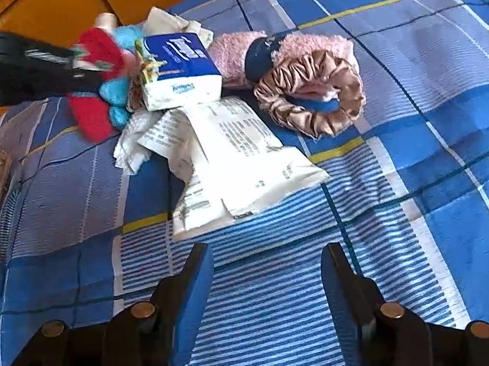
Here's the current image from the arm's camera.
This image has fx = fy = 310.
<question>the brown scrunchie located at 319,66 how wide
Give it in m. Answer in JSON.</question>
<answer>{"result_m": 0.055}</answer>
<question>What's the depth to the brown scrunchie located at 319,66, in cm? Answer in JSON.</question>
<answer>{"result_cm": 17.5}</answer>
